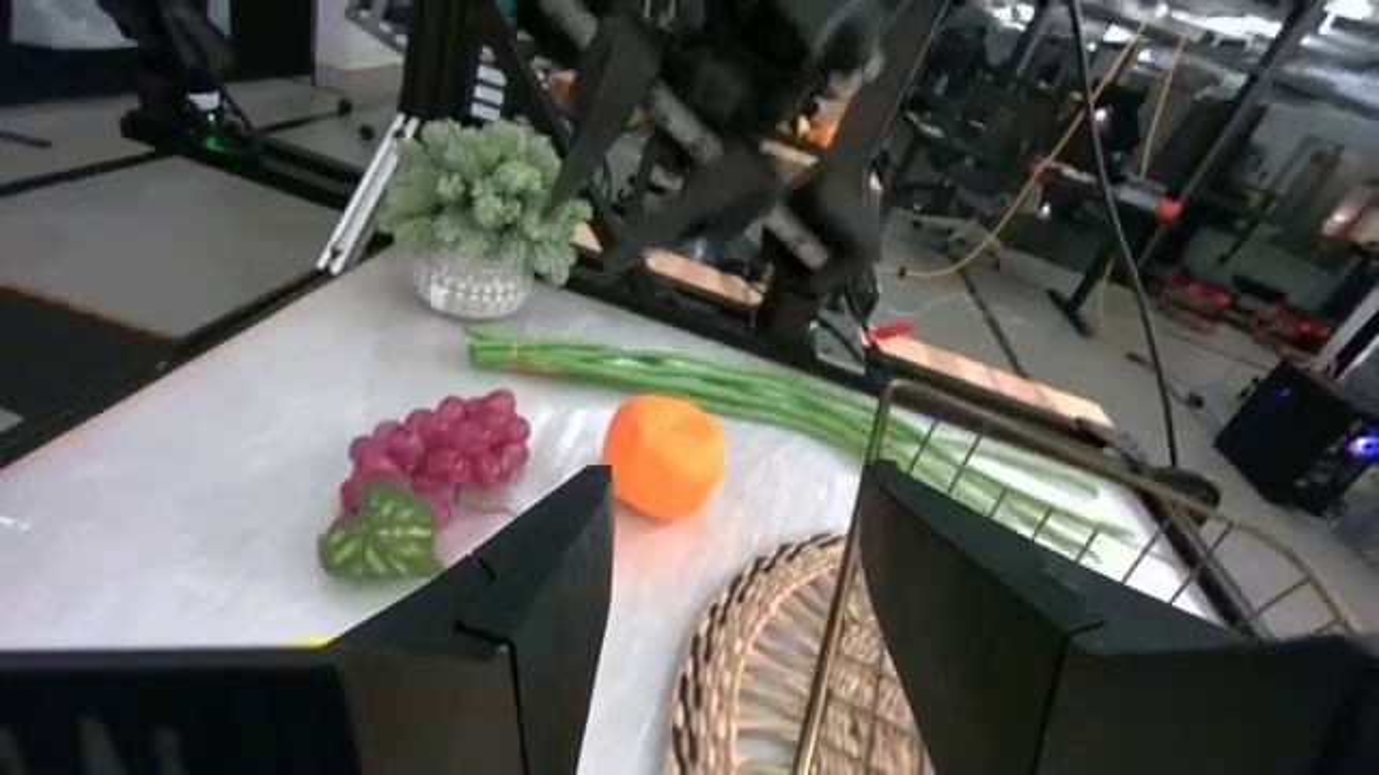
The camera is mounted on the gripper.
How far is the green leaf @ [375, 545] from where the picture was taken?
Roughly 0.311 m.
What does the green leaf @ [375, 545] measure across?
Roughly 0.048 m.
